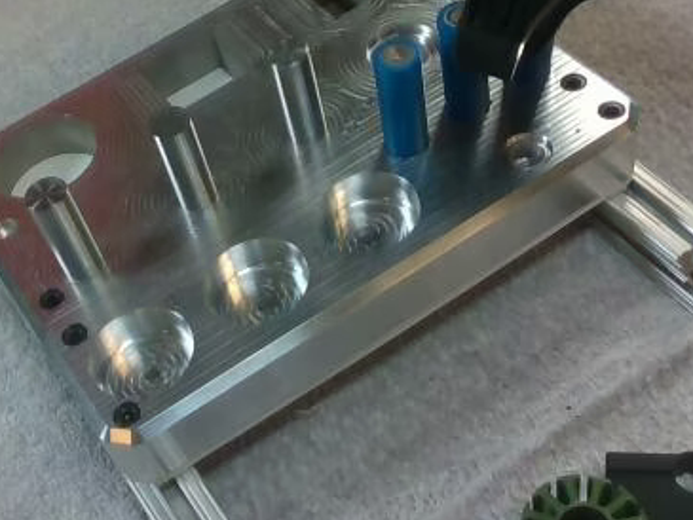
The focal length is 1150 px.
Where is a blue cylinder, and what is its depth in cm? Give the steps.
Pixel: (397, 55)
Edges: (394, 39), (411, 157)
Apparent size = √((411 − 394)² + (157 − 39)²) = 119 px
Real size ≈ 4.7 cm
Distance = focal length × real size / apparent size = 1150 × 4.7 / 119 = 45.4 cm
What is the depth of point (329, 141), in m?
0.46
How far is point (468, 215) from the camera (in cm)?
42.3
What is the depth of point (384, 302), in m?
0.42
